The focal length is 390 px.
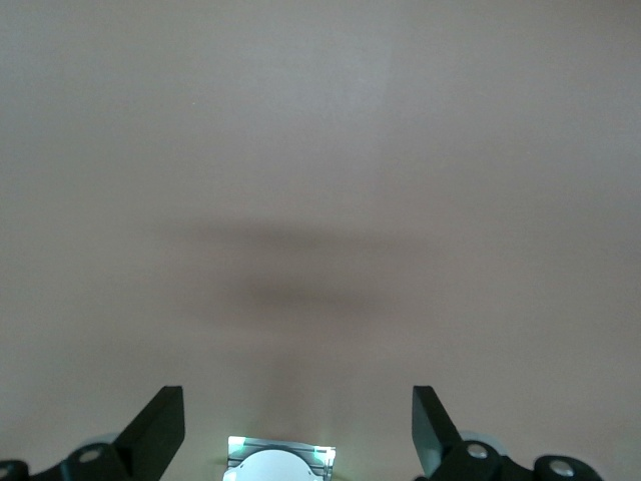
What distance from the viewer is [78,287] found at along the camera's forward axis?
24.51 inches

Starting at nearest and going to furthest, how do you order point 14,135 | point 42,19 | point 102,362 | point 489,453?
point 489,453 → point 42,19 → point 14,135 → point 102,362

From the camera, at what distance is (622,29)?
531mm

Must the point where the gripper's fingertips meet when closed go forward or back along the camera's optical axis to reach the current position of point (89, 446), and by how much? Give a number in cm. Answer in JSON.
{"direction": "back", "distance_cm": 5.7}

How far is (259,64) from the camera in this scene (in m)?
0.54

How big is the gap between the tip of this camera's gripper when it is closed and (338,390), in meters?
0.55

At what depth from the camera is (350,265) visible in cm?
61.6

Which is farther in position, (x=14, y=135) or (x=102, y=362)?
(x=102, y=362)

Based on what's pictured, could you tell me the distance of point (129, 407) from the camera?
2.234 feet

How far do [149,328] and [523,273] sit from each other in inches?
24.31

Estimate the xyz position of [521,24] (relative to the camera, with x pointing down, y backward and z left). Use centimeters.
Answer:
(-30.2, -52.8, -27.1)

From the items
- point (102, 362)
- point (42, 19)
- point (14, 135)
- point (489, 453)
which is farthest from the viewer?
point (102, 362)

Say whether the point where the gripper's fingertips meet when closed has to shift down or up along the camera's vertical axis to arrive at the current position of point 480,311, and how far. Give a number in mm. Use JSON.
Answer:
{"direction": "down", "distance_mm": 47}

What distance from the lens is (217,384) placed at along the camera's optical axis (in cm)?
67.0

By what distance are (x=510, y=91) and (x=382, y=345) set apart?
17.12 inches

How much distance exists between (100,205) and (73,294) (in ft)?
0.52

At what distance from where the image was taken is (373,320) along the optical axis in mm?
641

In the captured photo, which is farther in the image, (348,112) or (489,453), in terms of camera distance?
(348,112)

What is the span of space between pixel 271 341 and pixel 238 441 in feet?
0.70

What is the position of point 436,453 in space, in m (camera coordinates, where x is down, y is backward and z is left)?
(0.063, -0.116, -0.034)

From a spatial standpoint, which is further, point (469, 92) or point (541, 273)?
point (541, 273)

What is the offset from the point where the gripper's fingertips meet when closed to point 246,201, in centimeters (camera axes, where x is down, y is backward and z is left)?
(-12.7, -42.5, 10.6)

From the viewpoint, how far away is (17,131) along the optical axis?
1.839 ft

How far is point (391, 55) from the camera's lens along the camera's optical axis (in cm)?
53.7

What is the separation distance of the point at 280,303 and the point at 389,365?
21.5 cm

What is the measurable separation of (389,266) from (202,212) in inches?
11.85

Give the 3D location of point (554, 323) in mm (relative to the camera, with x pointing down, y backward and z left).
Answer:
(131, -644, -386)
